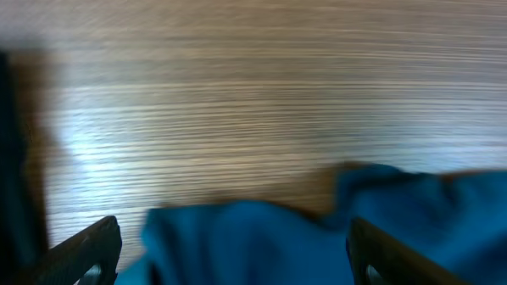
the black garment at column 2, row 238 lateral side relative to the gripper	Left.
gripper line to the black garment, vertical (wrist cam)	Down by 3.8 cm.
forward reach from fingertips to the black garment	3.0 cm.
